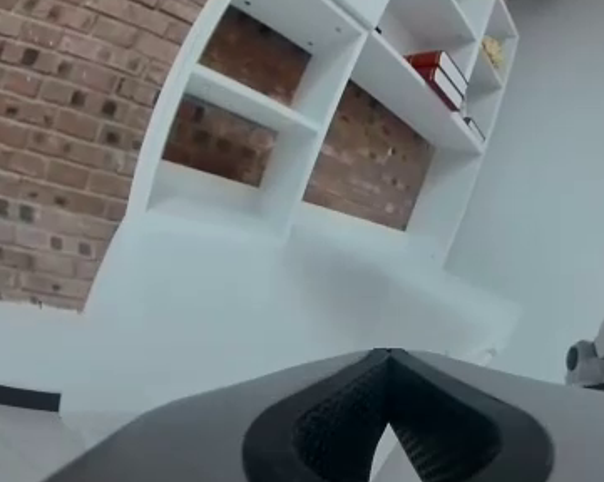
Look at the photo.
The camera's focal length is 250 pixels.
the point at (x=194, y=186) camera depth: 65 centimetres
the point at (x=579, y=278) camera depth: 62 centimetres
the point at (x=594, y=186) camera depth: 58 centimetres
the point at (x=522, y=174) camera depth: 85 centimetres
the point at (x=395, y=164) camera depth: 102 centimetres
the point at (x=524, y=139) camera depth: 85 centimetres
